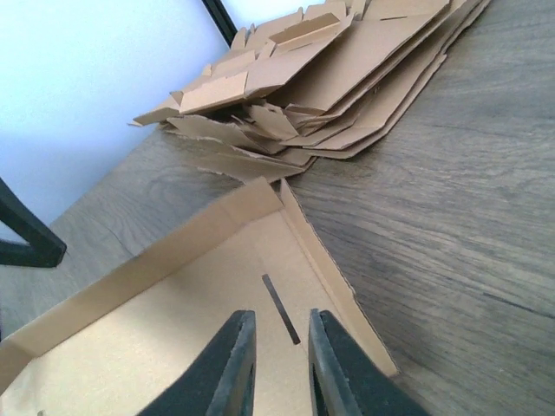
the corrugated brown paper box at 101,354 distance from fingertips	27 cm
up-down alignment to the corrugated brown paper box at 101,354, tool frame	down 17 cm
